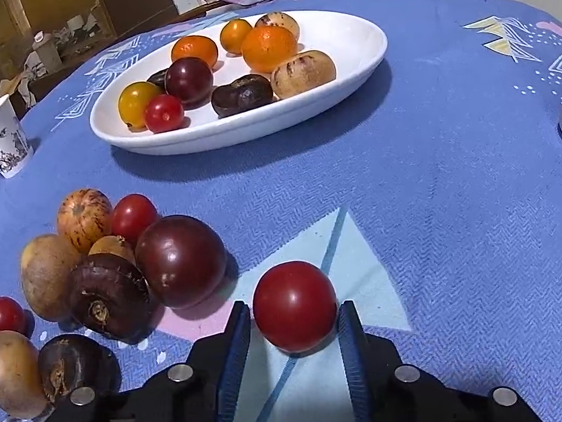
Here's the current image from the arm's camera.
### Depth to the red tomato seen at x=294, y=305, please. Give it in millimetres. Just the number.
109

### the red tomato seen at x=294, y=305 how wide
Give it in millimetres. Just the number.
30

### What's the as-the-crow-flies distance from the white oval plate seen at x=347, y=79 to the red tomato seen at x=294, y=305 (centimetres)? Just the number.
13.5

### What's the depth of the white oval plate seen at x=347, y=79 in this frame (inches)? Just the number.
7.0

